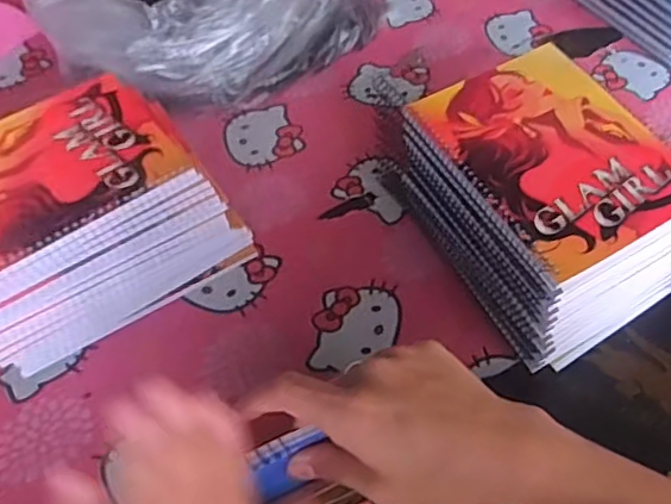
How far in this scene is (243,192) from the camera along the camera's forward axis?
684 mm

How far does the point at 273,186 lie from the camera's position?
2.251 ft

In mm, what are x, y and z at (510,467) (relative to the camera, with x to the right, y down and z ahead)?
(87, 106, 324)

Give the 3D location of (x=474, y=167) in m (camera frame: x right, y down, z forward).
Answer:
(0.103, -0.062, 0.489)

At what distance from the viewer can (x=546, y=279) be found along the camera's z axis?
43.0cm

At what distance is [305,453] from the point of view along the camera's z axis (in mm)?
372

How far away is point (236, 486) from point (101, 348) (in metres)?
0.302

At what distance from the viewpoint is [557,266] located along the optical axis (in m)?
0.430

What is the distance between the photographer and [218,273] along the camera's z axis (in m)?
0.633

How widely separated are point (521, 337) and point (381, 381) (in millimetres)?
222

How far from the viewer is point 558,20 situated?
0.779m

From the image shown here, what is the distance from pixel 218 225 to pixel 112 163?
0.090 meters

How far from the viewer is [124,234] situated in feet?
1.862

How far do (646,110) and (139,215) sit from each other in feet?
1.668

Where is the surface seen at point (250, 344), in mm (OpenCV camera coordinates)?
(-63, 76, 588)

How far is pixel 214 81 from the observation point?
0.710 meters

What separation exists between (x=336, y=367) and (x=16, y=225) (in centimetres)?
25.1

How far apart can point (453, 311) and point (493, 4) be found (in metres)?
0.439
